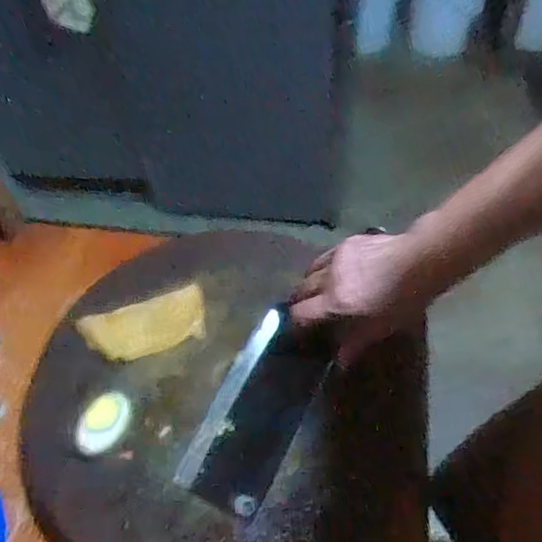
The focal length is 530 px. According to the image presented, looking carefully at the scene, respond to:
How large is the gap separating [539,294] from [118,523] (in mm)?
396

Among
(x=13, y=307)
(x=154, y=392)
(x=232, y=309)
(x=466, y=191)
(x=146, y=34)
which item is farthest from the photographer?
(x=13, y=307)

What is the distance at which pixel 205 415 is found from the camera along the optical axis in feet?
1.59

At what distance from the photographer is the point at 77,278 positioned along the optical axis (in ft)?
2.20

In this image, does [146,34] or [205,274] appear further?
[205,274]

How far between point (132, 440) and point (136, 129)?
0.934 ft

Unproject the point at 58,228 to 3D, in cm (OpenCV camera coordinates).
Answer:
(-26.6, -5.3, 66.5)

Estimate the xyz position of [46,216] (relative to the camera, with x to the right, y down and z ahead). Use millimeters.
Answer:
(-277, -68, 656)

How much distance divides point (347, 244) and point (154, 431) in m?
0.24

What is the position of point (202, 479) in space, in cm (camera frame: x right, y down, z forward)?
(-5.8, 17.8, 45.3)

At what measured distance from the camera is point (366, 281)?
1.439 feet

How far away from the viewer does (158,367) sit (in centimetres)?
51.5

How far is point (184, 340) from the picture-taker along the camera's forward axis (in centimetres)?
53.0

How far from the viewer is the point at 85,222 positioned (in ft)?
2.15

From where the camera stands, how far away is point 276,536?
0.42 metres

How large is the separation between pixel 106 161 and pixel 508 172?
15.32 inches

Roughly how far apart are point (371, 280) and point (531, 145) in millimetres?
158

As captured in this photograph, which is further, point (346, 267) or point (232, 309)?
point (232, 309)

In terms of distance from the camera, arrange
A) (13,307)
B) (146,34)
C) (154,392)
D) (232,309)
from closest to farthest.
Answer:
1. (146,34)
2. (154,392)
3. (232,309)
4. (13,307)

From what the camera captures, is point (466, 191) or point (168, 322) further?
point (168, 322)

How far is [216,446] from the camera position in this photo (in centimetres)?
46.4

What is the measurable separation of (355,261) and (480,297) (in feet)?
0.35

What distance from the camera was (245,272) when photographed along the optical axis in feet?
1.87
